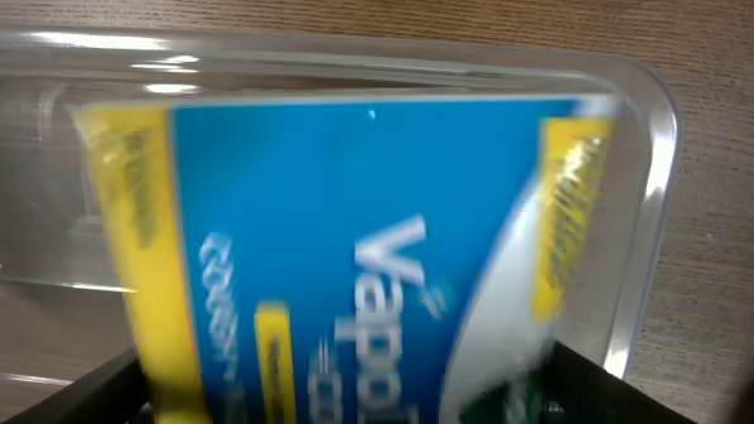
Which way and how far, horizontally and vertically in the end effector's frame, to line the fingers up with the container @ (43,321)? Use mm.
Move the gripper 183 mm left and 92 mm down.
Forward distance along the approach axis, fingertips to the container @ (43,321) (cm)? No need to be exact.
Looks like 11 cm.
